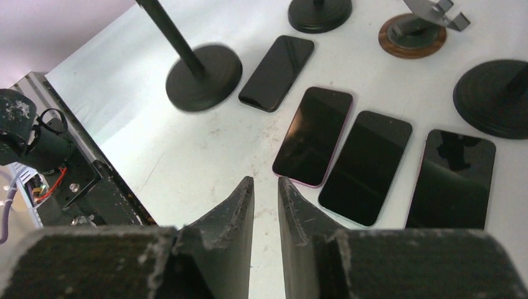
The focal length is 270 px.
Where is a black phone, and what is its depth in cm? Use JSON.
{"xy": [307, 149], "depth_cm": 35.7}
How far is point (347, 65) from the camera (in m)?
0.414
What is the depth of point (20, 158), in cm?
37.8
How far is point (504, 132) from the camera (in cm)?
30.7
